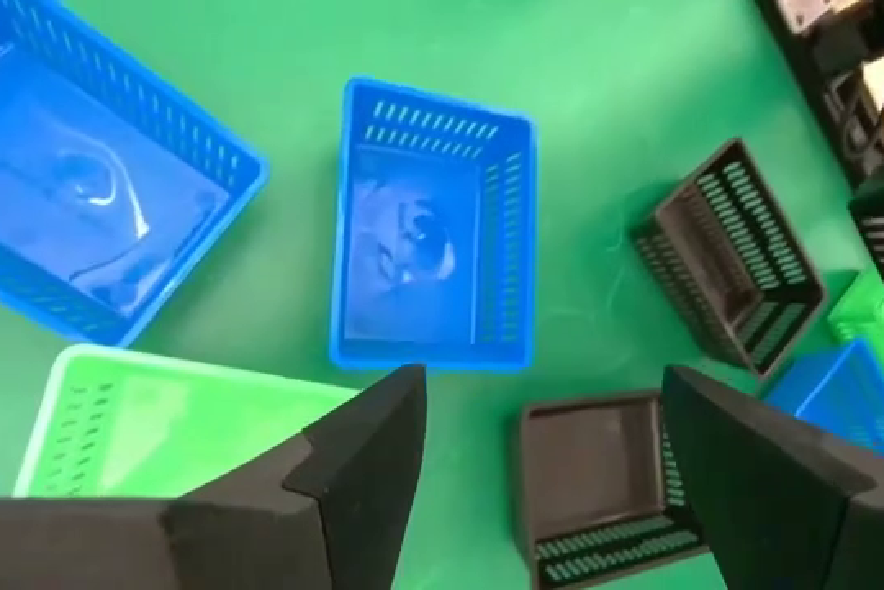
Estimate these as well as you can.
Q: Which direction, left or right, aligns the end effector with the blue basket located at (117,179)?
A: left
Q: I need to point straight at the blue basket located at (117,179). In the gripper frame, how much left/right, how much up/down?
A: Move the gripper 0.210 meters left and 0.021 meters up.
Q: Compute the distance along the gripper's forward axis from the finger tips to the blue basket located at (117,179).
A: Still 0.182 meters.
